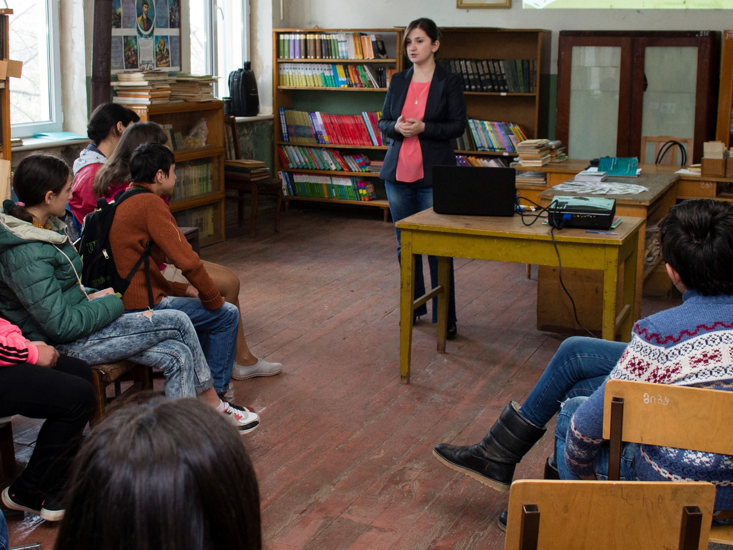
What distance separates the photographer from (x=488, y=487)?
3.07 meters

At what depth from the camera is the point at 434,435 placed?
3488 millimetres

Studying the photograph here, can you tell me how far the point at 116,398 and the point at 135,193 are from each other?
0.78 meters

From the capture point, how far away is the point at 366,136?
774 cm

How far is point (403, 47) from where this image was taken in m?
7.40

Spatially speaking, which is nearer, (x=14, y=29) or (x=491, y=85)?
(x=14, y=29)

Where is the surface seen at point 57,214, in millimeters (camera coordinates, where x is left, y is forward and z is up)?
(1048, 3045, 204)

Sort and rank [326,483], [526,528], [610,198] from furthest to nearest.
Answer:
[610,198]
[326,483]
[526,528]

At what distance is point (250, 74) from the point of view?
300 inches

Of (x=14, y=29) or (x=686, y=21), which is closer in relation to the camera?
(x=14, y=29)

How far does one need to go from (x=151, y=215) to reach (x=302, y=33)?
192 inches

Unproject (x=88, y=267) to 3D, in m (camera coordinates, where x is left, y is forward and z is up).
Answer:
(1.03, 3.34, 0.03)

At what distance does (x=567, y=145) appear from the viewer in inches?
282

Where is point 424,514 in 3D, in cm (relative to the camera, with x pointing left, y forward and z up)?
(-18, 291, -75)

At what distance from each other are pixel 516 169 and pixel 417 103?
1.41 metres

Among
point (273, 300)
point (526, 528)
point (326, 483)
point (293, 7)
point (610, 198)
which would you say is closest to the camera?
point (526, 528)

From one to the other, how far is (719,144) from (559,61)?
5.88 ft

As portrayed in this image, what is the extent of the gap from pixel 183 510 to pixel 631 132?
21.3 ft

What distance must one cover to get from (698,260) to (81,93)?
4822mm

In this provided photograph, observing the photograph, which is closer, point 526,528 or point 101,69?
point 526,528

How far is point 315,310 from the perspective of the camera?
509 cm

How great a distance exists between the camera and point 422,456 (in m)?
3.32

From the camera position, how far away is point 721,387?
2.07 metres
